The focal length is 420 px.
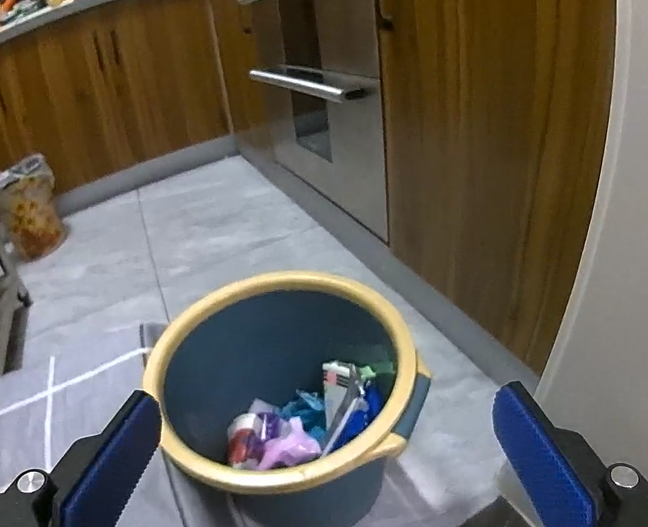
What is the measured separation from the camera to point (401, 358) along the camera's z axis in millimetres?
356

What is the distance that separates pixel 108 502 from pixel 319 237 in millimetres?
993

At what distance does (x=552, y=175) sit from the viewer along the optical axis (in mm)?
387

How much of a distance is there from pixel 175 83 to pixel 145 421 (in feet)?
5.184

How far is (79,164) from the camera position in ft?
4.470

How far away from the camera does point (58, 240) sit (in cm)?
123.1

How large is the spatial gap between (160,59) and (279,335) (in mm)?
1305

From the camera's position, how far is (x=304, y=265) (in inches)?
37.85

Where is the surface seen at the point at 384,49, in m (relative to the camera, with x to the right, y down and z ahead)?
(0.090, -0.324, 0.565)

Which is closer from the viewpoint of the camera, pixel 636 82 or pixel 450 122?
pixel 636 82

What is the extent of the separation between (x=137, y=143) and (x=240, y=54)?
1.846 feet

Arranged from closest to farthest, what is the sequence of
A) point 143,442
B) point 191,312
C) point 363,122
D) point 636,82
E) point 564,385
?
point 143,442
point 636,82
point 564,385
point 191,312
point 363,122

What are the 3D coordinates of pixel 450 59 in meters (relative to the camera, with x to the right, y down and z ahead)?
(0.156, -0.254, 0.455)

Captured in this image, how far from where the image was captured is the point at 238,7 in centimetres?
104.5

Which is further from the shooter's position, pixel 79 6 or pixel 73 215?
pixel 73 215

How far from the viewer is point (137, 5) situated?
1178 mm

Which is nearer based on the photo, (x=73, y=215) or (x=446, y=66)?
(x=446, y=66)

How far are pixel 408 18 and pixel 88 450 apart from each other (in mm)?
583

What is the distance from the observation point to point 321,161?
92.9 centimetres

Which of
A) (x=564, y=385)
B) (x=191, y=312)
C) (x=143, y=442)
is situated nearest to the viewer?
(x=143, y=442)

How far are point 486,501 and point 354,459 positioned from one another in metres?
0.319

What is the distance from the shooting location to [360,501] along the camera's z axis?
0.408 m

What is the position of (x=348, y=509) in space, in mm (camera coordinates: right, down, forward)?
(27, 272, 402)
